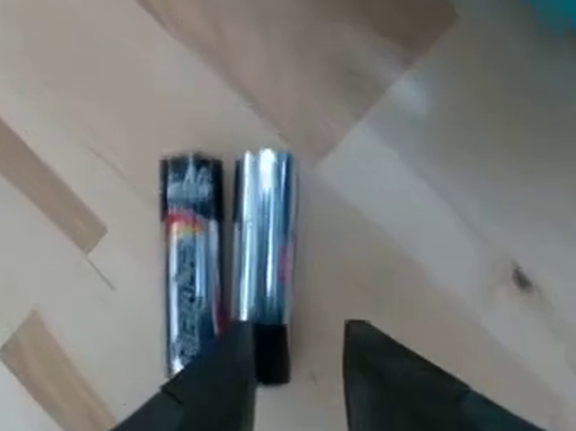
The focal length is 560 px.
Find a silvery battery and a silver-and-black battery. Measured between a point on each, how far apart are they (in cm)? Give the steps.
Silvery battery: at (191, 172), depth ≈ 12.3 cm
Silver-and-black battery: at (263, 205), depth ≈ 12.2 cm
Offset in the image plane ≈ 1.7 cm
Depth offset = 12.3 - 12.2 = 0.1 cm
Total distance = sqrt(offset in the image plane^2 + depth offset^2) = sqrt(1.7^2 + 0.1^2) = 1.7 cm
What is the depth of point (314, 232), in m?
0.13
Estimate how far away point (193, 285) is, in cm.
12.3
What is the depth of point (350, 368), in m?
0.09
